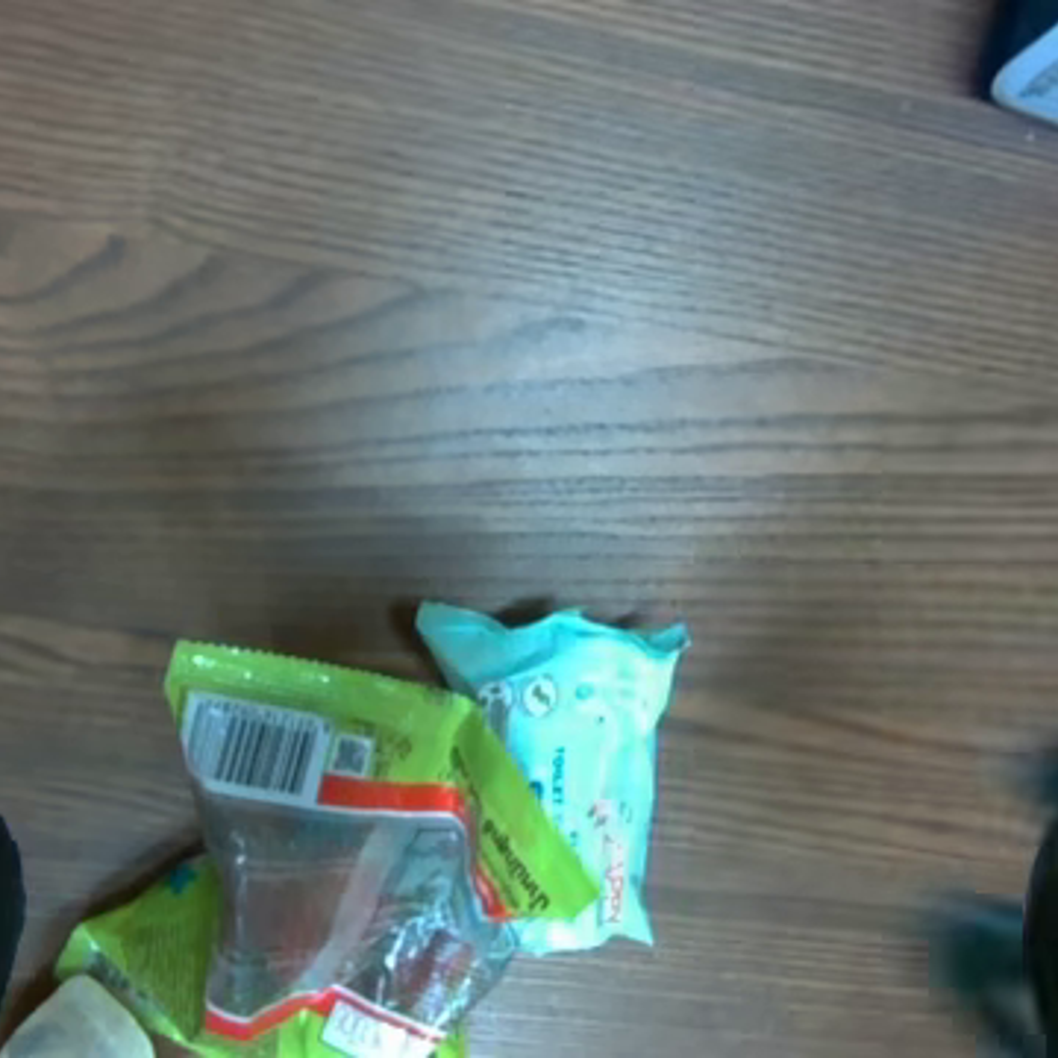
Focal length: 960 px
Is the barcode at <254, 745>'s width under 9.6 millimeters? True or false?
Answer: false
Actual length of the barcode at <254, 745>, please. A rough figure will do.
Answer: ~35 millimeters
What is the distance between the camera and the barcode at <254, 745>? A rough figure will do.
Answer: ~244 millimeters
